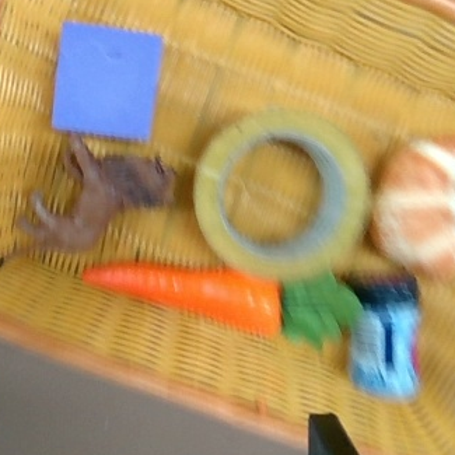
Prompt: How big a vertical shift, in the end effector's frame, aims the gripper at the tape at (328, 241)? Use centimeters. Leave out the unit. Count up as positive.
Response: +2.7

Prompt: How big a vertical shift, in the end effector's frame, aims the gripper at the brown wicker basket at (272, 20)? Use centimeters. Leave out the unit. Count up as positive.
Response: +17.4

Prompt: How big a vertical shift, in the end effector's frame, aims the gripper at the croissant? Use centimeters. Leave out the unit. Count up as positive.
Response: +3.5

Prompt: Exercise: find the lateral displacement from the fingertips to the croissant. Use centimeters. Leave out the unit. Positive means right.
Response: +16.5

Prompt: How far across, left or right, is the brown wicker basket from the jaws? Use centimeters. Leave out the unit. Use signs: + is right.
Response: +7.0

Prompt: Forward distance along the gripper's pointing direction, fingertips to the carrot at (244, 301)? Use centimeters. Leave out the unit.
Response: 20.3

